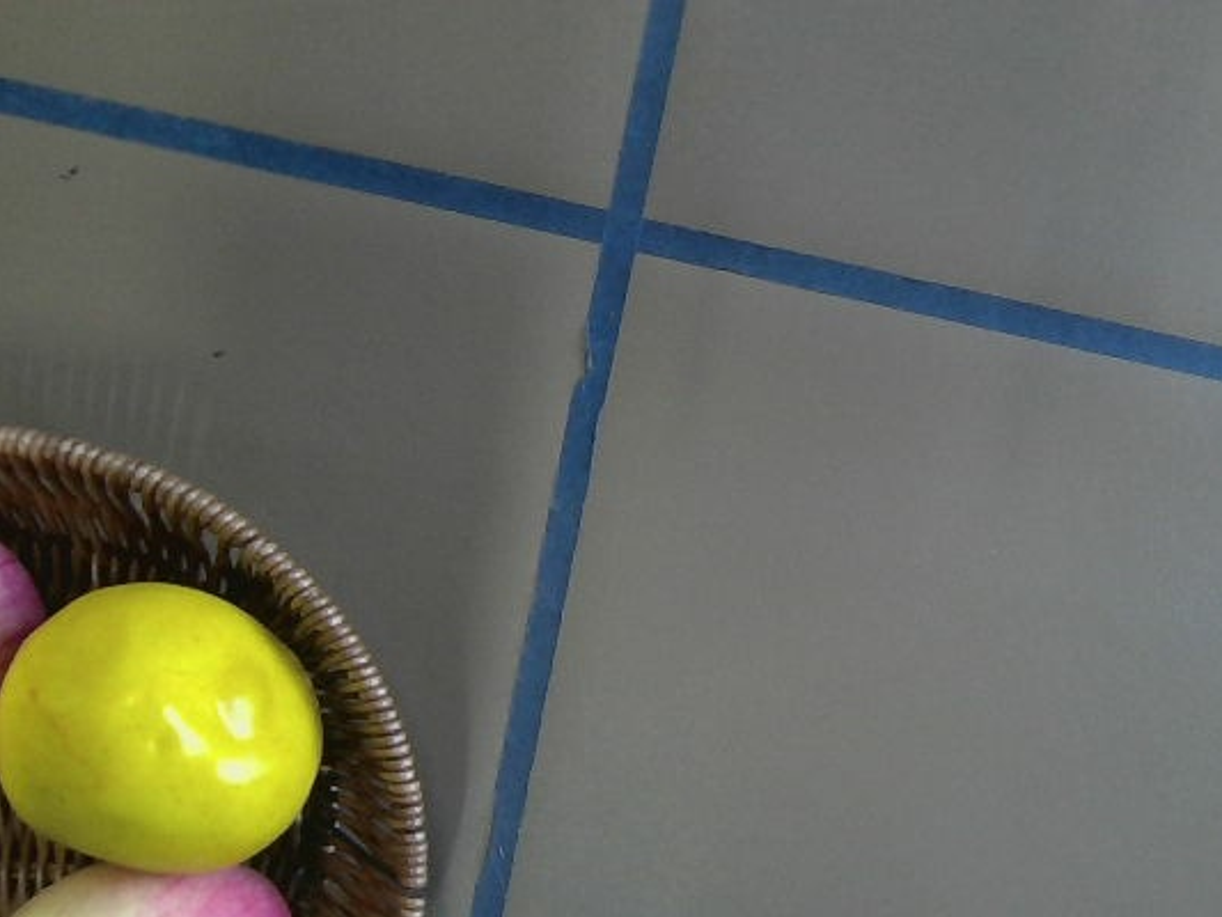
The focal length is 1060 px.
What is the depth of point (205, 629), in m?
0.263
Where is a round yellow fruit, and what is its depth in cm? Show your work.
Position in the image: (159, 720)
Endpoints: (159, 583), (159, 870)
Apparent size = 870 − 583 = 287 px
True size ≈ 7.1 cm
Depth = focal length × true size / apparent size = 1060 × 7.1 / 287 = 26.2 cm
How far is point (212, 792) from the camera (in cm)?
25.4
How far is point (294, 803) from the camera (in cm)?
27.4
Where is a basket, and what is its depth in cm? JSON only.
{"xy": [92, 516], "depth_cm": 29.2}
